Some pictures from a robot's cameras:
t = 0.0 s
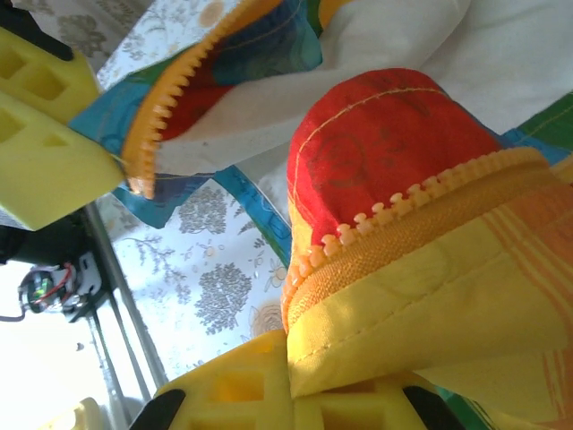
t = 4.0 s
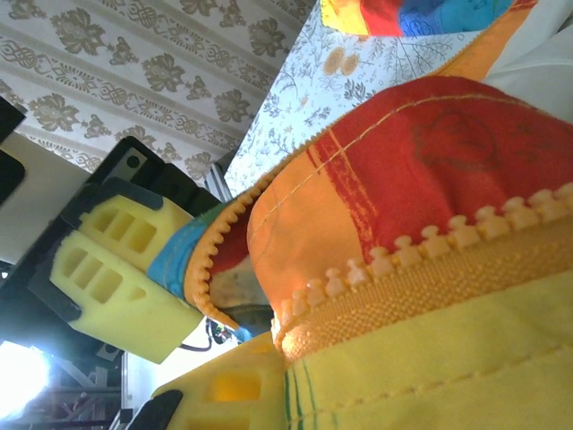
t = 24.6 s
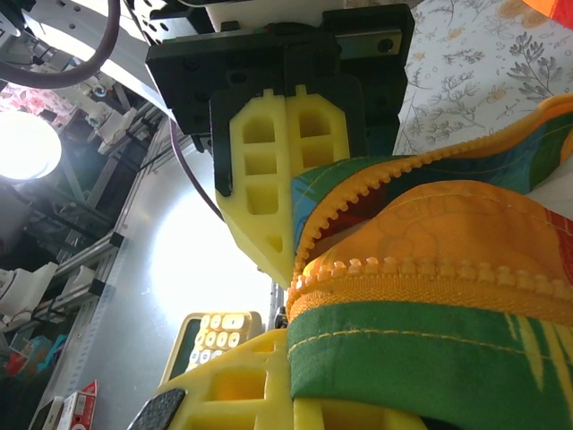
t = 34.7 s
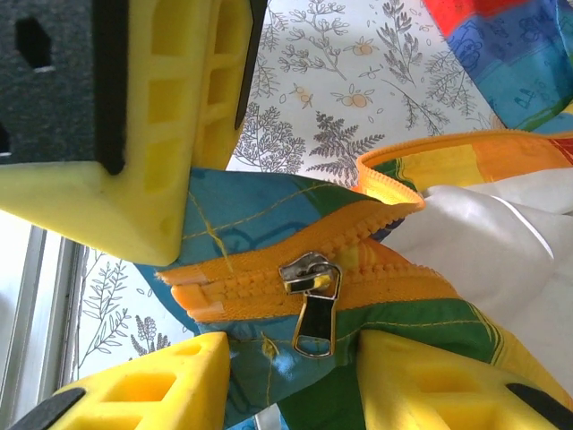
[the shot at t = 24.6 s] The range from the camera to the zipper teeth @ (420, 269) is 6 centimeters.
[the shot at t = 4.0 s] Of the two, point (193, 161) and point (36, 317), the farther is point (193, 161).
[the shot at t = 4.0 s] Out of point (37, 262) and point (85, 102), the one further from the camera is point (85, 102).
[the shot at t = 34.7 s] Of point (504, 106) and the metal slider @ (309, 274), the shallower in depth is the metal slider @ (309, 274).
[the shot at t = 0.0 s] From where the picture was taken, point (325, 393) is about 6 centimeters away.
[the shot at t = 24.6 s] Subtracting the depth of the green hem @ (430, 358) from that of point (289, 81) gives 6 centimeters.
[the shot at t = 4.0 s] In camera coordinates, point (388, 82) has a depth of 37 centimeters.
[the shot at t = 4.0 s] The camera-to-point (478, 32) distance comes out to 30 centimeters.
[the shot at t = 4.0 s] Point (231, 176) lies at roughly 65 centimeters from the camera.
